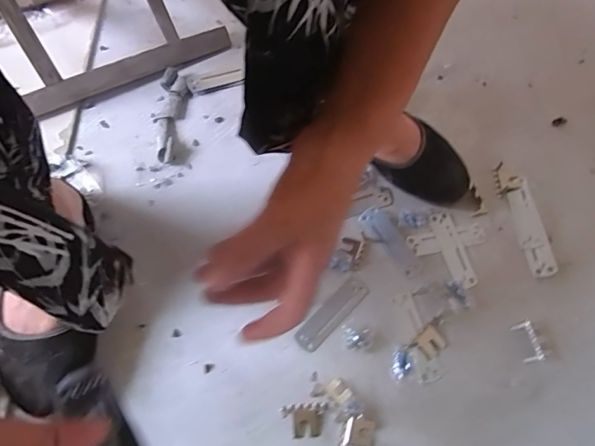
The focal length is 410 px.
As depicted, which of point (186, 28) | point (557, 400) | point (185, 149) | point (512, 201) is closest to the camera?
point (557, 400)

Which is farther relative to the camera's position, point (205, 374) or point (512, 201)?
point (512, 201)

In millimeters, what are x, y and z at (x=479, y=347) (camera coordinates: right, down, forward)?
(193, 132, 425)

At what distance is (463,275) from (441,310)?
0.051 metres

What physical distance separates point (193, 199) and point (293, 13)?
1.146ft

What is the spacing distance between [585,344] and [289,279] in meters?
0.370

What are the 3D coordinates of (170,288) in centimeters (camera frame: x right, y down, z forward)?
(-14.0, 7.3, 47.7)

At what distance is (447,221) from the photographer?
19.24 inches

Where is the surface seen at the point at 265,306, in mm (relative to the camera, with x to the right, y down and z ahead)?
(-34, 93, 462)

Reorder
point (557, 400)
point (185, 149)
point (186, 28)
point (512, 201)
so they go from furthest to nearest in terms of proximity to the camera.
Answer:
1. point (186, 28)
2. point (185, 149)
3. point (512, 201)
4. point (557, 400)

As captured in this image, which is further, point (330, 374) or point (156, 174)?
point (156, 174)

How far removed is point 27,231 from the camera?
21.0 cm

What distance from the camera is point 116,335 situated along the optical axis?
1.493 feet

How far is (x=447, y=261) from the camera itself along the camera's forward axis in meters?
0.468

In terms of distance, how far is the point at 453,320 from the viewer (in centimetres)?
43.9

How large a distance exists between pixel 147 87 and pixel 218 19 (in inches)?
6.27

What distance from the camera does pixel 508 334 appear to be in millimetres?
429

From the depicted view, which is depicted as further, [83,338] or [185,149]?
[185,149]

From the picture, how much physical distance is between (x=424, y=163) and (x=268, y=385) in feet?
1.011

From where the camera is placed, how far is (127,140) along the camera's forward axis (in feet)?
1.899

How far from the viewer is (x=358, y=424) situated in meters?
0.405

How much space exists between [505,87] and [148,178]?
0.511 metres

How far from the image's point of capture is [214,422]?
1.387 feet
